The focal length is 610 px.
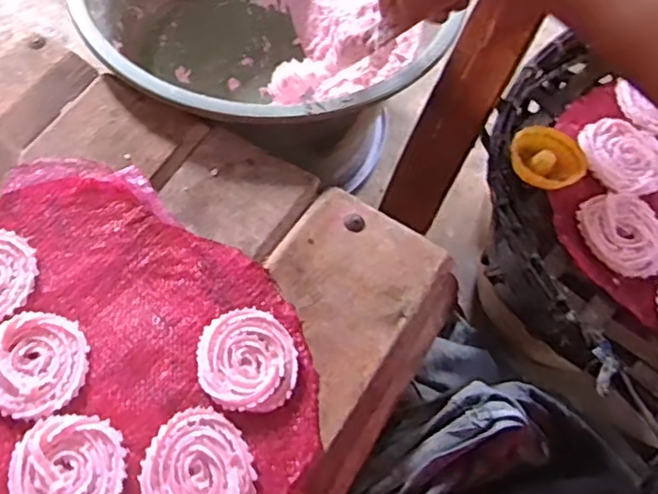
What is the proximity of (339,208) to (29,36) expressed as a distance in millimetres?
372

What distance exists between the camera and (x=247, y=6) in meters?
0.828

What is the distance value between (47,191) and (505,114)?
1.385ft

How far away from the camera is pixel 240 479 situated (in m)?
0.420

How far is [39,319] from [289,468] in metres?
0.213

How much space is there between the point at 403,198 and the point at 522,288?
0.252 metres

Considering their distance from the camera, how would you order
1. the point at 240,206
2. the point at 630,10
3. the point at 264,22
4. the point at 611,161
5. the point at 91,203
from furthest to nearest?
the point at 264,22 → the point at 611,161 → the point at 240,206 → the point at 91,203 → the point at 630,10

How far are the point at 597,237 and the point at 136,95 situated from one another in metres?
0.433

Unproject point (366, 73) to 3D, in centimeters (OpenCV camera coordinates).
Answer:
(3.9, -19.5, 68.5)

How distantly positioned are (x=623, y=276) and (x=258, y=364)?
1.040ft

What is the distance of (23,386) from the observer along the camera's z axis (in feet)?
1.383

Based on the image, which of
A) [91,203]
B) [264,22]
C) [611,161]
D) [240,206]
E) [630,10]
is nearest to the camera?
[630,10]

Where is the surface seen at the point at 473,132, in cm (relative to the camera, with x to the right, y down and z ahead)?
(14.0, -11.8, 64.9)

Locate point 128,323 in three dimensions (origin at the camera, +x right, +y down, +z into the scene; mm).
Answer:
(-157, 60, 462)

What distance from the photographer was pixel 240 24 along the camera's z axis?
0.816 meters

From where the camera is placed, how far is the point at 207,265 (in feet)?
1.615

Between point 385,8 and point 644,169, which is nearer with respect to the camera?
point 385,8

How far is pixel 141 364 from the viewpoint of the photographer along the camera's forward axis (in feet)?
1.475

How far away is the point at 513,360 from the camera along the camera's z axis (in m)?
0.831

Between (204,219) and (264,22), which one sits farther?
(264,22)

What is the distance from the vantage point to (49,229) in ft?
1.552

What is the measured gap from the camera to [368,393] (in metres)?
0.482

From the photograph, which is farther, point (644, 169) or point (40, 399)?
point (644, 169)
